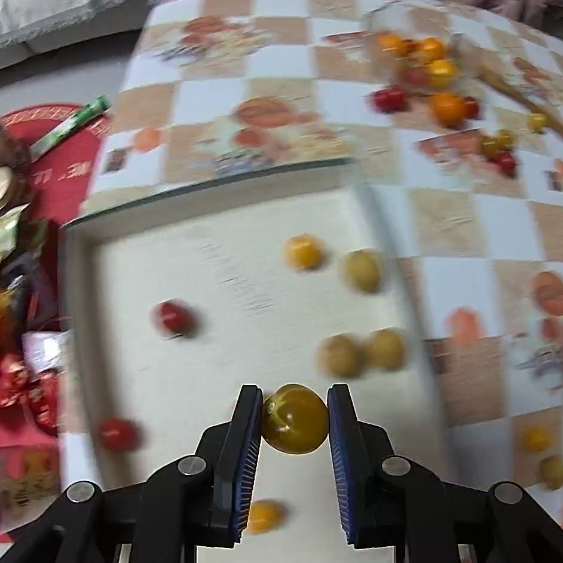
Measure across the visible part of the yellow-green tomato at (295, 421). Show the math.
True span ~ 2.4 cm
Edges: (295, 383), (295, 455)
Apparent span = 455 - 383 = 72 px
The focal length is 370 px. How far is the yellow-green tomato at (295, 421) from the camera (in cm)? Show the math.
Depth = focal length * true span / apparent span = 370 * 2.4 / 72 = 12.3 cm
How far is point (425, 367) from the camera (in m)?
0.240
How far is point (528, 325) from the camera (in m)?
0.261
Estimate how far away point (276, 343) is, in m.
0.238
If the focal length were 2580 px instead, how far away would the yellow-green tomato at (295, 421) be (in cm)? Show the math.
Depth = focal length * true span / apparent span = 2580 * 2.4 / 72 = 86.0 cm
